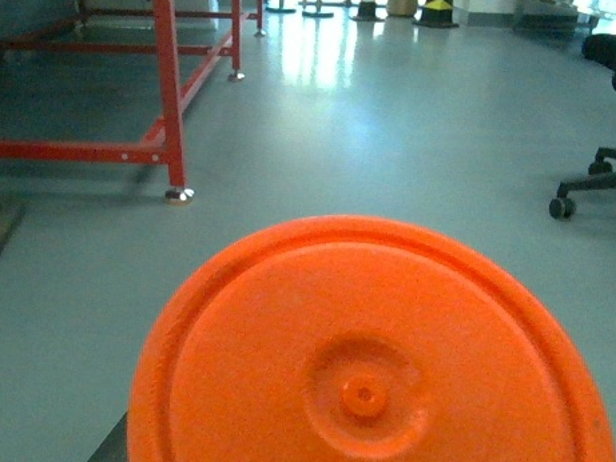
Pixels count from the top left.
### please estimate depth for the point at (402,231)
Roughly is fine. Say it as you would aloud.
Seven centimetres.

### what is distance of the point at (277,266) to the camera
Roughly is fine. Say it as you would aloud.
Six centimetres.

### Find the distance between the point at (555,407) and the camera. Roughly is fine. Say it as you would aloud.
Six centimetres.

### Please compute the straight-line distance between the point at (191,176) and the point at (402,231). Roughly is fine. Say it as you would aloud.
One hundred fifty-eight centimetres.

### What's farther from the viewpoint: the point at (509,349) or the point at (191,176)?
The point at (191,176).

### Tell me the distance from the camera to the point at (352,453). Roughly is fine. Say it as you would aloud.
Six centimetres.

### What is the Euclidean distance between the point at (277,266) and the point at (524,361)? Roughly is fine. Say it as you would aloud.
Three centimetres.

